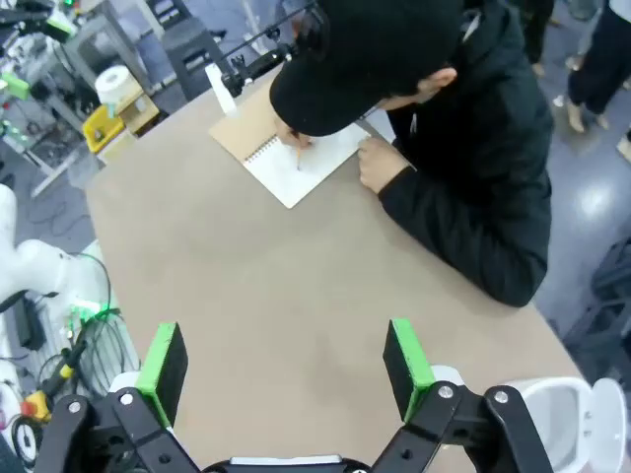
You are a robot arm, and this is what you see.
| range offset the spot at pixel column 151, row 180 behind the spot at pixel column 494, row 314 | 20.7 cm |
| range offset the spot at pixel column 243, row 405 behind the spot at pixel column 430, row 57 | 18.0 cm |
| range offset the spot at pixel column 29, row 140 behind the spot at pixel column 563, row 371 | 153.6 cm |
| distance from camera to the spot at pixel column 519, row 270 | 44.9 cm |
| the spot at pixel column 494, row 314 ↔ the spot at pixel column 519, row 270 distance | 8.8 cm |
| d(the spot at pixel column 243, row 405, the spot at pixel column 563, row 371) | 51.0 cm |
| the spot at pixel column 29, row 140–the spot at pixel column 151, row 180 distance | 228.8 cm |
